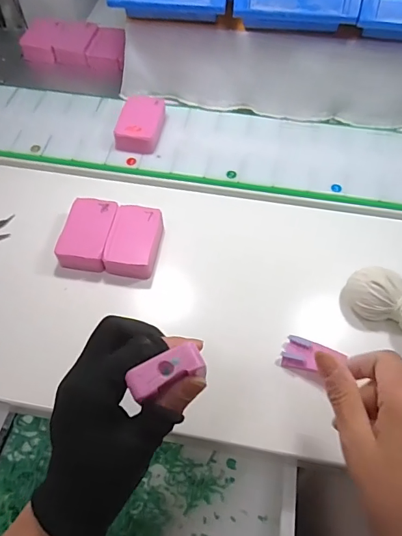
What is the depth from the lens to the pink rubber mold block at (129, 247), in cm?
41.6
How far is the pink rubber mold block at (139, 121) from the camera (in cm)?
49.3
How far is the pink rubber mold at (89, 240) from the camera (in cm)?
42.1
